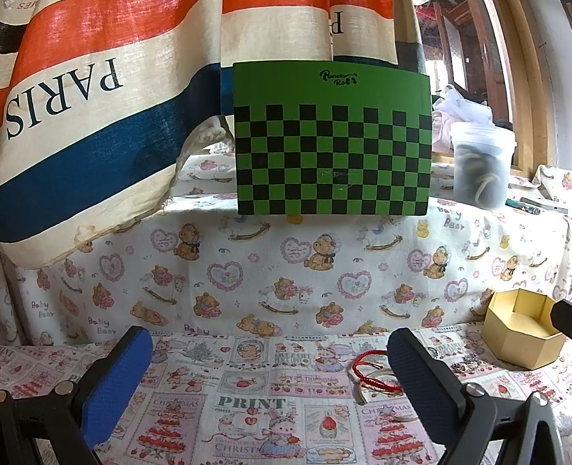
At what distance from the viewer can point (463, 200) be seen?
11.91 inches

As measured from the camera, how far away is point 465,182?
29.3 cm

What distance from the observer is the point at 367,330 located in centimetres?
29.6

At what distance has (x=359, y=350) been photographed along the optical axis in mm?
263

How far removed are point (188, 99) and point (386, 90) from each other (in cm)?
17.8

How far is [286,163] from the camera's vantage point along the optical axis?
222mm

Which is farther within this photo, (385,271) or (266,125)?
(385,271)

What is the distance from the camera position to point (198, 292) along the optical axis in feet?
0.91

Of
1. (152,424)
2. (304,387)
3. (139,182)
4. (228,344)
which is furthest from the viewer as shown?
(228,344)

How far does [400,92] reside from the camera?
0.20m

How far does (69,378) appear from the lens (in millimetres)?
194

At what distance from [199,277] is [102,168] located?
0.479 feet

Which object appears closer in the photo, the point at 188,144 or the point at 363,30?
the point at 188,144

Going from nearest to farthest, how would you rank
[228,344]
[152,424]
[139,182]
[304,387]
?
1. [152,424]
2. [304,387]
3. [139,182]
4. [228,344]

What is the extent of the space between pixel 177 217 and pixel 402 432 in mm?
278

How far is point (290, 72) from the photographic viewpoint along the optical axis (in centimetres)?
19.8

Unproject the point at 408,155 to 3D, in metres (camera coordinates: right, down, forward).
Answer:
(0.108, -0.068, 0.221)

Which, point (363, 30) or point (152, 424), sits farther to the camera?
point (363, 30)

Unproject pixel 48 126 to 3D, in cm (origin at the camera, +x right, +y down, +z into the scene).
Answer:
(-19.8, -9.5, 15.8)

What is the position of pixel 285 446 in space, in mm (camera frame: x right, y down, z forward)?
(2, 148, 151)

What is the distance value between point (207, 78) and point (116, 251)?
0.653ft

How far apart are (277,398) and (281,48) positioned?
1.225 ft

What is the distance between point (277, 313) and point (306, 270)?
2.22 inches
